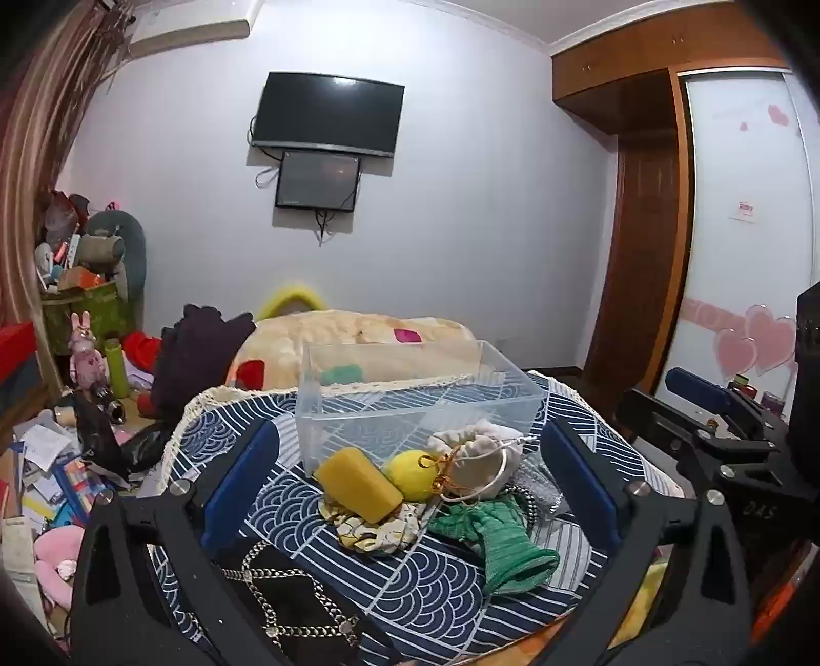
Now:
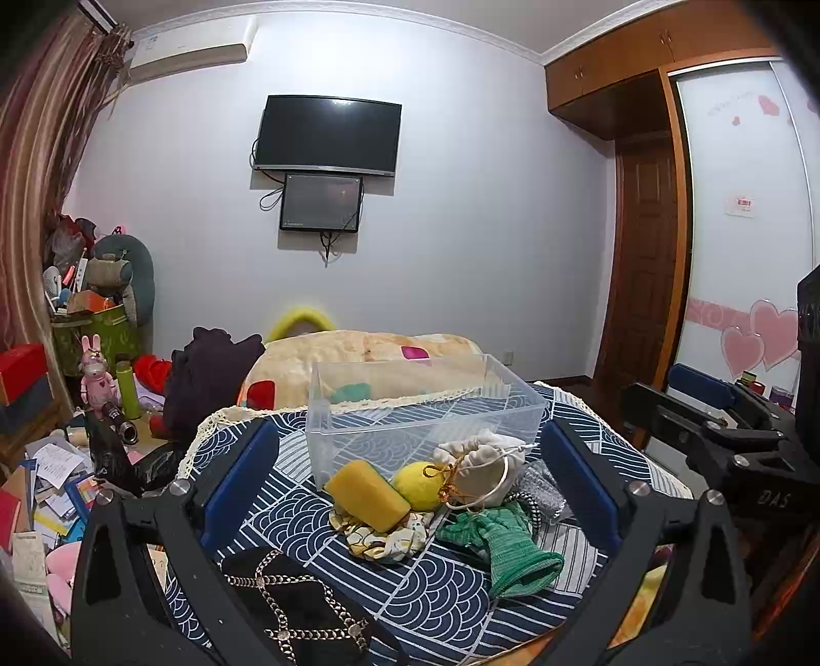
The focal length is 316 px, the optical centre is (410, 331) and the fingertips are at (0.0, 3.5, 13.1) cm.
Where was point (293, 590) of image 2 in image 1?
[282, 585]
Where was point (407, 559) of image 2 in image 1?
[398, 552]
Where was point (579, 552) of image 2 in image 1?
[573, 548]
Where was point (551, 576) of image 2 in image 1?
[546, 573]
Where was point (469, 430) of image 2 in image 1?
[463, 418]
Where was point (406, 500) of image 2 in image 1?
[398, 490]
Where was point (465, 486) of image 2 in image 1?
[460, 478]
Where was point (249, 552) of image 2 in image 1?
[236, 543]
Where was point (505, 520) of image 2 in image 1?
[500, 513]
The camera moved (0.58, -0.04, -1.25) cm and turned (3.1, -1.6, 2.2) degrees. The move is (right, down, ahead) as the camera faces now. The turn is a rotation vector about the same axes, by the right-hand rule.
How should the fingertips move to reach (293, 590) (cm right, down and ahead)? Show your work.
Same point in image 1: (282, 585)
Lens distortion: large, but it mostly cancels out here
Without the rotation = (282, 585) rotated by (-3.1, 1.6, -2.2) degrees = (297, 616)
Shift in y = 616 − 590 = 26 px
Pixels from centre = 616 − 331 = 285 px
Depth = (focal length × move down − pixels from centre × move ahead) ÷ shift = (316 × (-0.04) − 285 × (-1.25)) ÷ 26 = (-12.64 − (-356.25)) ÷ 26 = 343.61 ÷ 26 = 13.2 cm
Right of the camera ≈ -7.1 cm
Down from the camera ≈ 15.6 cm
From the fingertips = (right, down, depth) − fingertips = (-7.1, 15.6, 13.2) − (0.0, 3.5, 13.1) = (-7.1, 12.1, 0.1) cm
Is that point where the fingertips would close? no
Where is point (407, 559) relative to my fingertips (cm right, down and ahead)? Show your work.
Same point in image 1: (398, 552)
Lens distortion: too large to triangulate
Estimated depth ≈ 20.9 cm
Right of the camera ≈ -0.3 cm
Down from the camera ≈ 18.6 cm
From the fingertips = (right, down, depth) − fingertips = (-0.3, 18.6, 20.9) − (0.0, 3.5, 13.1) = (-0.3, 15.1, 7.8) cm
Is that point where the fingertips would close? no
